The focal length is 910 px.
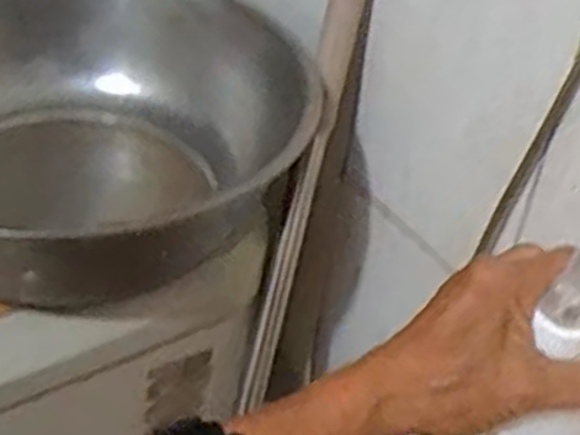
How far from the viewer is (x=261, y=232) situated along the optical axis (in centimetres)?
75.0

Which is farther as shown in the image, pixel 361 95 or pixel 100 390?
pixel 361 95

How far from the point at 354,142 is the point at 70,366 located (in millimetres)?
313

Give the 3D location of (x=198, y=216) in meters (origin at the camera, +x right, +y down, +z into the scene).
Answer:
(-0.059, -0.001, 0.590)

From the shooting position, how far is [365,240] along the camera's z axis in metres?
0.835

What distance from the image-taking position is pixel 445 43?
2.282 feet

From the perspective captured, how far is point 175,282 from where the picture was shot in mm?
703

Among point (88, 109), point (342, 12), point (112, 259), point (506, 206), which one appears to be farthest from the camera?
point (88, 109)

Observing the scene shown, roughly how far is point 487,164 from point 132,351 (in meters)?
0.305

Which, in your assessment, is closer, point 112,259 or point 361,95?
point 112,259

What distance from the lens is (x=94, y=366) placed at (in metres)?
0.692

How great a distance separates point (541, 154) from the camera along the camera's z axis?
629mm

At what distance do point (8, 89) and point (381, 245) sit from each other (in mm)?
360

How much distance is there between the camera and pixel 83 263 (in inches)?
22.95

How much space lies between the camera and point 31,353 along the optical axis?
65.5 cm

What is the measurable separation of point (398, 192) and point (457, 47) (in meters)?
0.149

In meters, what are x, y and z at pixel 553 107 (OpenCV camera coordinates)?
(0.173, -0.072, 0.609)

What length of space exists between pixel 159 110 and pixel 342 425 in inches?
20.20

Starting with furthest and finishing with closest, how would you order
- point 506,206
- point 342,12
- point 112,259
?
point 342,12, point 506,206, point 112,259

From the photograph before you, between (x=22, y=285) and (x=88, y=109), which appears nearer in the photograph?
(x=22, y=285)

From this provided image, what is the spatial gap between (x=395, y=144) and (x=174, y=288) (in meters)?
0.227

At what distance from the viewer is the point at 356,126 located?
803mm

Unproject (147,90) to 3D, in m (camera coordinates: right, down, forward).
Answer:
(-0.130, -0.116, 0.828)
